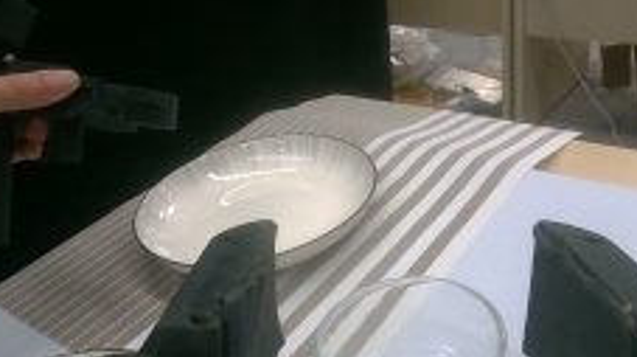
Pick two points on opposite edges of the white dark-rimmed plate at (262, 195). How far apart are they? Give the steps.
Physical span ≈ 17.6 cm
Edges: (141, 202), (369, 202)
Span in the image = 369 - 141 = 228 px
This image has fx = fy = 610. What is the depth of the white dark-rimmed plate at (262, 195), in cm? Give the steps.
Depth = focal length * physical span / span in the image = 610 * 17.6 / 228 = 47.1 cm
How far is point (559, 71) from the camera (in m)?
2.026
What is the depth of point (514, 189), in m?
0.463
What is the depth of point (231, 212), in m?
0.498
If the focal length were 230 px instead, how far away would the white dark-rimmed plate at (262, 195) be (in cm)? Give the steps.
Depth = focal length * physical span / span in the image = 230 * 17.6 / 228 = 17.8 cm
